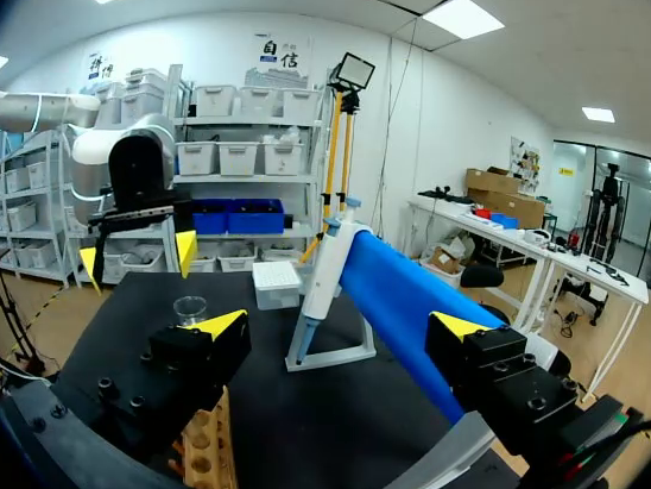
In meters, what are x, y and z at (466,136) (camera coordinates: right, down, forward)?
(1.853, -1.410, 2.707)

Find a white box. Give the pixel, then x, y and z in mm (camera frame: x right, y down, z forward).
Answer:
(277, 281), at (-112, 86, 571)

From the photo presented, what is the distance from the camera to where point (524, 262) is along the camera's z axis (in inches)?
107.74

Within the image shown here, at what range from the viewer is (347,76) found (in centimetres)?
137.7

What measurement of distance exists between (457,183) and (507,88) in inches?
77.85

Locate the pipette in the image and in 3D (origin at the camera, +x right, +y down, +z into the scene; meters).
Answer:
(320, 288), at (-0.006, 0.049, 0.278)

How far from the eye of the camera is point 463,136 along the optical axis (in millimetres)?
2696

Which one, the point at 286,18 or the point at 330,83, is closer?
the point at 330,83

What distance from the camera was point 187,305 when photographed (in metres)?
0.420

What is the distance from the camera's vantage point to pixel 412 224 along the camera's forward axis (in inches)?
106.28

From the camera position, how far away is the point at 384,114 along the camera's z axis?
2.315 m

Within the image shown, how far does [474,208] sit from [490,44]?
191.8 cm

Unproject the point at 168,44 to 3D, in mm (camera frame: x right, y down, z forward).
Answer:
(-1579, -1865, 1460)

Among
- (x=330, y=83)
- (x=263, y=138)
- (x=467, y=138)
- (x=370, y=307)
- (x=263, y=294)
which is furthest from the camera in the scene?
(x=467, y=138)

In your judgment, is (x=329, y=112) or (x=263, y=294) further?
(x=329, y=112)

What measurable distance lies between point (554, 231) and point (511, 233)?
2.719m

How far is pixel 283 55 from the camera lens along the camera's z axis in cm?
185.1

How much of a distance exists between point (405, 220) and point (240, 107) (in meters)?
2.126

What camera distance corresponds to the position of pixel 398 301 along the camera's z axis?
0.187 meters
